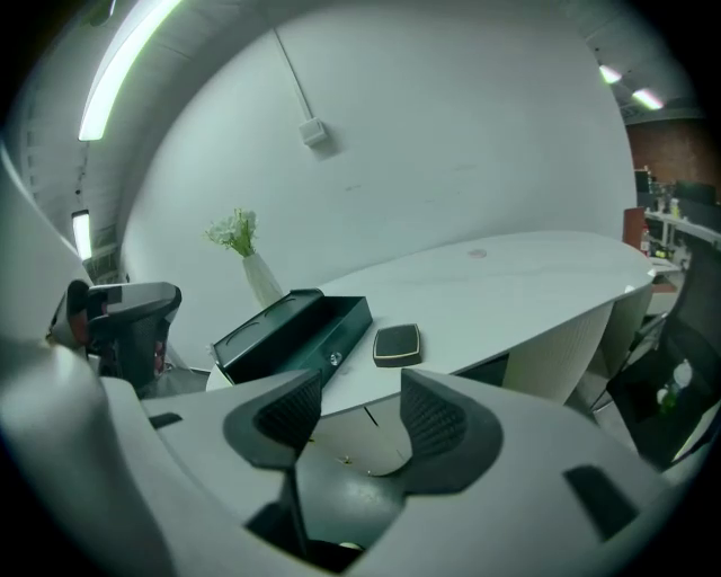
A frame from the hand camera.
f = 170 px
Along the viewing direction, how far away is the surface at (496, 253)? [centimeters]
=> Looks like 39.8 centimeters.
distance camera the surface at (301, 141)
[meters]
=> About 0.537 meters.
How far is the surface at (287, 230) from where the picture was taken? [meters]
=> Approximately 0.697 meters.
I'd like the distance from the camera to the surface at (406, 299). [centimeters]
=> 36.0 centimeters.
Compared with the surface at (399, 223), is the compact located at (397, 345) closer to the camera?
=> yes
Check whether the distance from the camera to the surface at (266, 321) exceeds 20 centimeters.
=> yes
